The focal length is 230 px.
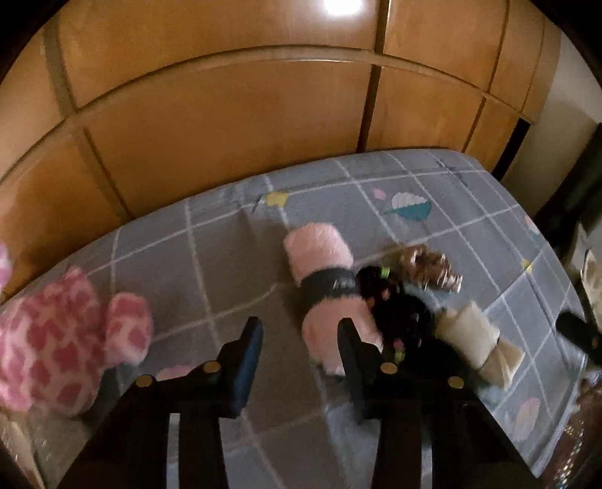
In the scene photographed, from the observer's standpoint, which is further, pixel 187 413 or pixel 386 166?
pixel 386 166

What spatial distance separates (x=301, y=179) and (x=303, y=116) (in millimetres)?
92

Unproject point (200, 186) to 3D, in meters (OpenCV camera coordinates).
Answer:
(-0.134, -0.103, 0.283)

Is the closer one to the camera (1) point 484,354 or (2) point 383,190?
(1) point 484,354

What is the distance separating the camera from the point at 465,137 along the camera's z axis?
0.416 metres

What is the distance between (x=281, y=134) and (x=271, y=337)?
0.252 metres

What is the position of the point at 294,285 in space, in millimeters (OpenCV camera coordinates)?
(-4, 20, 197)

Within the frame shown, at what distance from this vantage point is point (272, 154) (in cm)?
29.5

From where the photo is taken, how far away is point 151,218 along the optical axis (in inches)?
9.41

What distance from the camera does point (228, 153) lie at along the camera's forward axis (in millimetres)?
265

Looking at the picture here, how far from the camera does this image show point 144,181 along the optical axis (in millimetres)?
234

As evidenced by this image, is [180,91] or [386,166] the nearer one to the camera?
[180,91]

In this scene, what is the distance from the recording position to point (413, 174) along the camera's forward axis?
303 millimetres

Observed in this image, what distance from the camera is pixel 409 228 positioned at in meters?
0.244

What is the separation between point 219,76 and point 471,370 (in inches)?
15.24

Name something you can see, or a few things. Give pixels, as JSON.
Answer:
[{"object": "pink-and-white spotted plush toy", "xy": [63, 338]}]

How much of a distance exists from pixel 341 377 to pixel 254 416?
0.072m

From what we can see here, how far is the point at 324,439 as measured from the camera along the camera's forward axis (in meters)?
0.132
